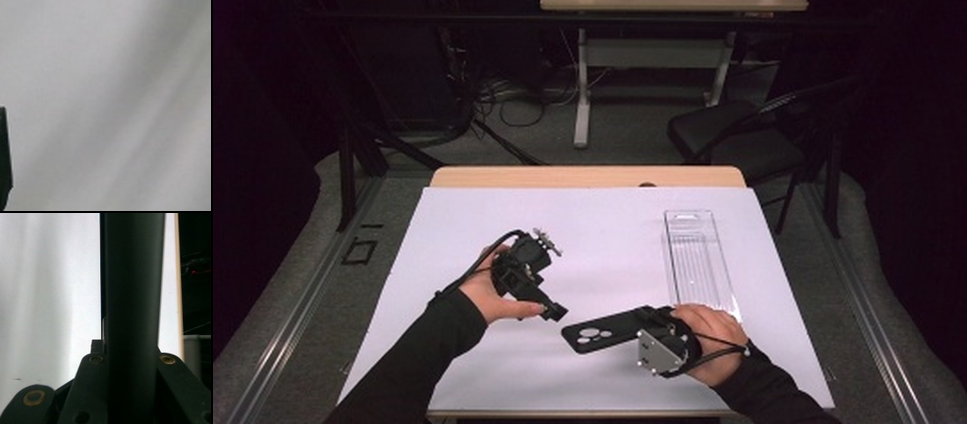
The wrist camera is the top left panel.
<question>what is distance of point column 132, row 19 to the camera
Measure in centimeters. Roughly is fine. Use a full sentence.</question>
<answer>Point column 132, row 19 is at a depth of 23 cm.</answer>
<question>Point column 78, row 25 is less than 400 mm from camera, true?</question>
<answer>yep</answer>
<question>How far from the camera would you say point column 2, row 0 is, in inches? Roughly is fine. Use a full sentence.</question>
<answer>The z-distance from the camera to point column 2, row 0 is 9 in.</answer>
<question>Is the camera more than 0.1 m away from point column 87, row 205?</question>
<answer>yep</answer>
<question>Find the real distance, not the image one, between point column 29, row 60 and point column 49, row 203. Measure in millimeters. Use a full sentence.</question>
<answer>The actual distance between point column 29, row 60 and point column 49, row 203 is close to 87 mm.</answer>
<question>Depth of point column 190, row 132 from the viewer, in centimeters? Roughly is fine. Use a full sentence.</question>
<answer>From where the picture was taken, point column 190, row 132 is about 23 cm away.</answer>
